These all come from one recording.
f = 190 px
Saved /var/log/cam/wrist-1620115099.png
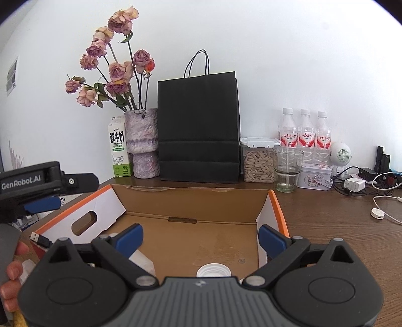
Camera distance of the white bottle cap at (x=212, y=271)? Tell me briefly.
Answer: Roughly 0.213 metres.
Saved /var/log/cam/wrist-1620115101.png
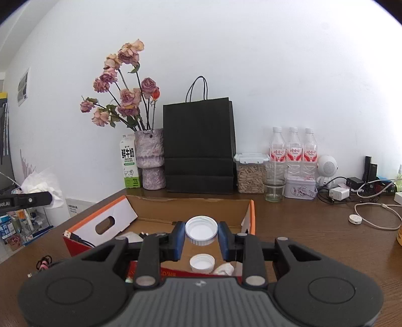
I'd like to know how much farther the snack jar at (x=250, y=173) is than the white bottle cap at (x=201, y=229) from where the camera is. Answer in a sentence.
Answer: That's about 0.474 metres.
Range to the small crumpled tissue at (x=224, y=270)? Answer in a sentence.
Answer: I'd say 0.250 metres.
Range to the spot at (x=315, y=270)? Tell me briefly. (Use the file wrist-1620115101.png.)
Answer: Approximately 0.055 metres.
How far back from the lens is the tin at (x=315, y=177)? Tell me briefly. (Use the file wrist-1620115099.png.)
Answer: Roughly 0.456 metres from the viewpoint.
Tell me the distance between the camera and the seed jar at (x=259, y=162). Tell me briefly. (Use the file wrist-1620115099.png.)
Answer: Close to 0.518 metres.
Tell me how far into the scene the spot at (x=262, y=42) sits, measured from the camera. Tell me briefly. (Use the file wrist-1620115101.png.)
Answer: Approximately 0.548 metres.
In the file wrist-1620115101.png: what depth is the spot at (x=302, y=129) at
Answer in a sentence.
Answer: That's 0.603 metres.
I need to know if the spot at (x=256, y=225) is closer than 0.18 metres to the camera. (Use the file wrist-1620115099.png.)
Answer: No.
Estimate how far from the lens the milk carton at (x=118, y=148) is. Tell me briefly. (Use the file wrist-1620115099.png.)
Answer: Looks like 0.645 metres.
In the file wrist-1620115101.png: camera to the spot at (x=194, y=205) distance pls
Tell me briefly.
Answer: 0.429 metres, roughly.
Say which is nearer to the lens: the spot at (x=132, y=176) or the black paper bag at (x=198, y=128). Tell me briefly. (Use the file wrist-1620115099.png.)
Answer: The black paper bag at (x=198, y=128), I think.
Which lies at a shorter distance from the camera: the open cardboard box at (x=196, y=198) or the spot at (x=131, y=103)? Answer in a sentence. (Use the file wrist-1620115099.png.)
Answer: The open cardboard box at (x=196, y=198) sits closer.
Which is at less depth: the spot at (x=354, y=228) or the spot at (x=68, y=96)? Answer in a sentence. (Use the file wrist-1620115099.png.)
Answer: That would be the spot at (x=354, y=228).
